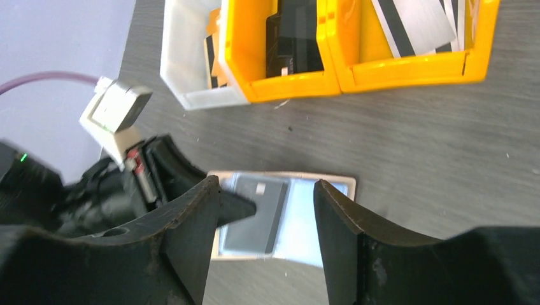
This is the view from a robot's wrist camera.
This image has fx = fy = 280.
To be in line with the grey credit card at 252,233, the fingertips should slide 1.8 centimetres to the left.
The along-axis distance from the fingertips to the grey credit card at 252,233 works out to 4.0 centimetres.
